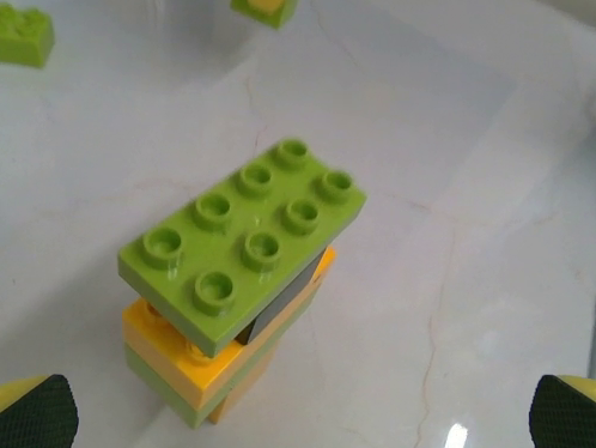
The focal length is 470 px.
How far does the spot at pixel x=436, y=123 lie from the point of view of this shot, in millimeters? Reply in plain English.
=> Looking through the camera, the spot at pixel x=436, y=123 is about 353 mm away.
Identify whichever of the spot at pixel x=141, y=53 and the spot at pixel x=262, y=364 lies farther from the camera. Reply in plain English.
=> Checking the spot at pixel x=141, y=53 against the spot at pixel x=262, y=364, the farther from the camera turns out to be the spot at pixel x=141, y=53.
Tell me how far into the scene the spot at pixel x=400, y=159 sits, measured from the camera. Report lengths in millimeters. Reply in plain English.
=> The spot at pixel x=400, y=159 lies at roughly 317 mm from the camera.
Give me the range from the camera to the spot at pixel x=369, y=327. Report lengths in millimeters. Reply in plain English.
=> Looking through the camera, the spot at pixel x=369, y=327 is about 232 mm away.
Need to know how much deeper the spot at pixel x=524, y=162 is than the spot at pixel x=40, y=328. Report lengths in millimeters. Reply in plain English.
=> Measured from the camera, the spot at pixel x=524, y=162 sits behind the spot at pixel x=40, y=328 by 159 mm.
